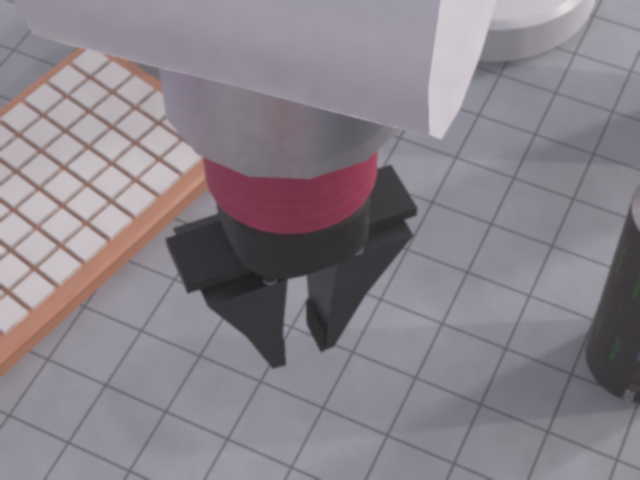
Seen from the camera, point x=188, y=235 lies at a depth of 17.2 inches.
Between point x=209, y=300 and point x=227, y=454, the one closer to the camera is point x=209, y=300.
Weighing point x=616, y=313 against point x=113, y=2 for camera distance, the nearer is point x=113, y=2.
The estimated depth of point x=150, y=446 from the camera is 23.3 inches.
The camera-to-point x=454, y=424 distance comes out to 23.4 inches.
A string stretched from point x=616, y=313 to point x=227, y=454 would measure 7.9 inches.
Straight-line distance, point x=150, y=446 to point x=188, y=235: 7.4 inches.
